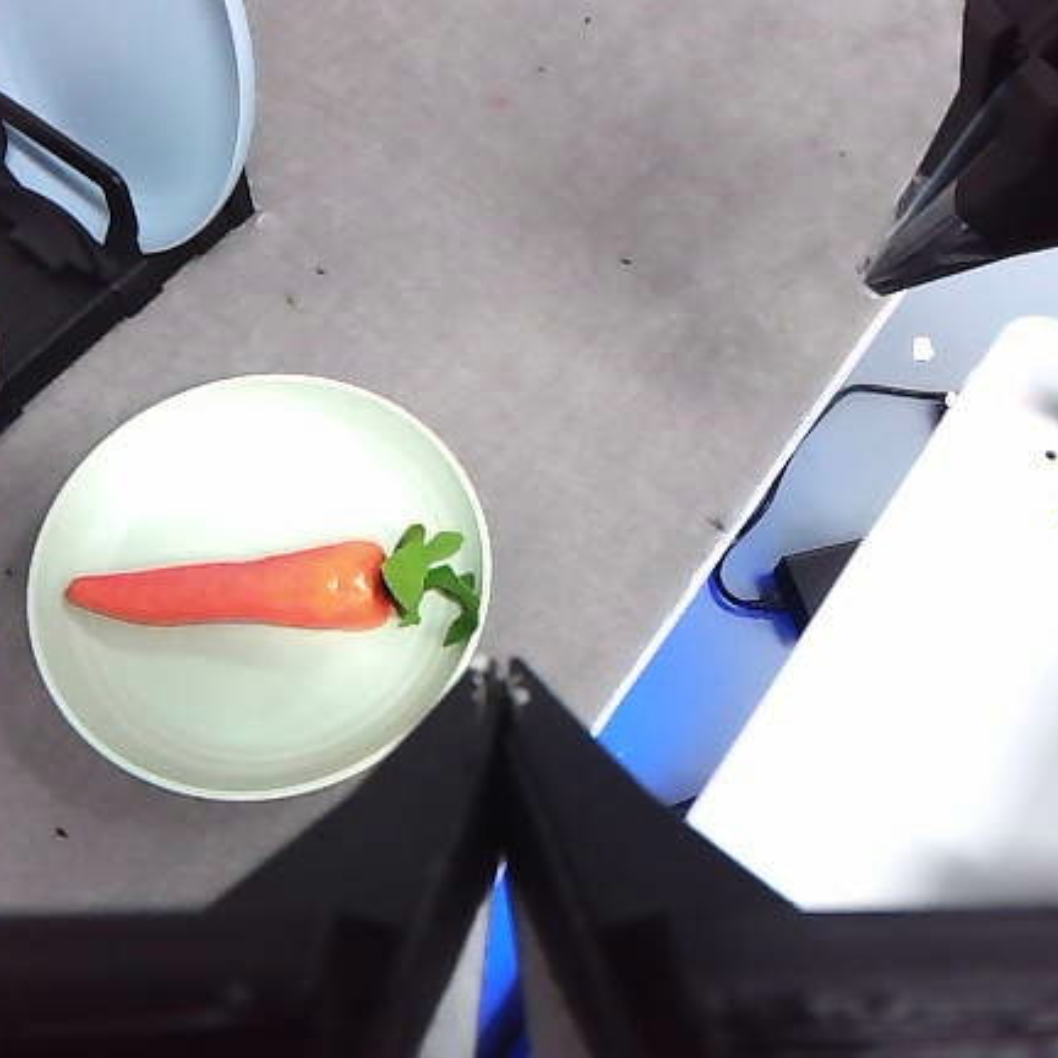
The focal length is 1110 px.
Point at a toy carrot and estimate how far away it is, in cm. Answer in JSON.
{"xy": [336, 586], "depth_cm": 47.3}
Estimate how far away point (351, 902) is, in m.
0.078
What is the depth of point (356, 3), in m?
0.691
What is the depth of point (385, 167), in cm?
63.2
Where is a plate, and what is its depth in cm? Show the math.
Position in the image: (243, 468)
Edges: (258, 378), (258, 797)
Apparent size = 797 - 378 = 419 px
Actual size ≈ 18.8 cm
Distance = focal length * actual size / apparent size = 1110 * 18.8 / 419 = 49.8 cm
